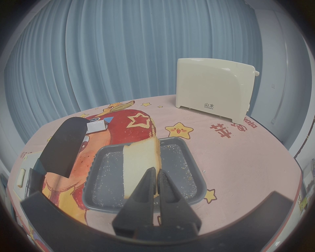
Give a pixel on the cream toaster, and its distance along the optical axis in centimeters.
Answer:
[213, 87], 18.5 centimeters

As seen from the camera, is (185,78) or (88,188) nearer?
(88,188)

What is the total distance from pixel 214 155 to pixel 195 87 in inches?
7.30

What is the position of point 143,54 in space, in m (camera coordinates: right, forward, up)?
(-0.134, 0.649, 0.670)

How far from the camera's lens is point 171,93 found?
0.932m

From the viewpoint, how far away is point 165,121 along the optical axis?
0.741 feet

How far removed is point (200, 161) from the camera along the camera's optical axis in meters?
0.121

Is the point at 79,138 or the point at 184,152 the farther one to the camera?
the point at 79,138

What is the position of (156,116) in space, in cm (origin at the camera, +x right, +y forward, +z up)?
(-0.3, 24.7, 2.7)

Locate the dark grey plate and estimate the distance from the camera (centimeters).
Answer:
(105, 183), 9.3 centimeters

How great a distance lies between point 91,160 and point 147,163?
0.122 meters

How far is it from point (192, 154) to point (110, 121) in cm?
24.2

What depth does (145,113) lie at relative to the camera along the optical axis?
0.274 meters

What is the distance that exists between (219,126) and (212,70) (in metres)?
0.143

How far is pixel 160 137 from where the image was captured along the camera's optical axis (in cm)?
17.4

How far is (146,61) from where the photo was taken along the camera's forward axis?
691mm

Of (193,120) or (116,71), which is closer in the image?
(193,120)

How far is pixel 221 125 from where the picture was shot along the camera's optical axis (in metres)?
0.190

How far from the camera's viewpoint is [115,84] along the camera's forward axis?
2.493 feet
